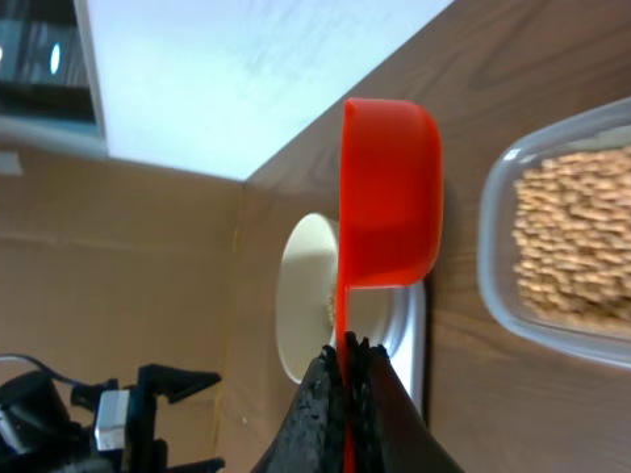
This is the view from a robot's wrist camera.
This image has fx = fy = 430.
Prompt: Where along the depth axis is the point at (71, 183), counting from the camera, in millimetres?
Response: 1078 millimetres from the camera.

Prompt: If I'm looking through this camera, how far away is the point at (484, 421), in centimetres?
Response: Somewhere near 32.8 centimetres.

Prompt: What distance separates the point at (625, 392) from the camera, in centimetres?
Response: It's roughly 23.6 centimetres from the lens.

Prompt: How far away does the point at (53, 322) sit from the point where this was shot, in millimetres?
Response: The point at (53, 322) sits about 1031 millimetres away.

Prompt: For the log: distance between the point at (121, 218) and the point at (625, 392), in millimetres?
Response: 1111 millimetres or so.

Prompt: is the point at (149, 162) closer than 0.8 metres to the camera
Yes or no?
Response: no

